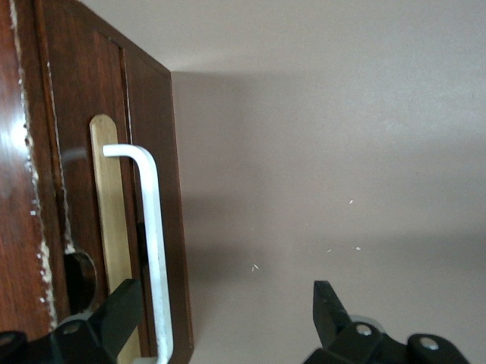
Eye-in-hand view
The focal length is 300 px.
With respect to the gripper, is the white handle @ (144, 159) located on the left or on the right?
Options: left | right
left
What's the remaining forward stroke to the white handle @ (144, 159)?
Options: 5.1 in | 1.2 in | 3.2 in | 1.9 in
1.2 in
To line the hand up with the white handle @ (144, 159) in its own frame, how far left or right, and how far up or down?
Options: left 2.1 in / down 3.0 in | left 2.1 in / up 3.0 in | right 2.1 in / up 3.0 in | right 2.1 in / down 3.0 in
left 2.1 in / up 3.0 in
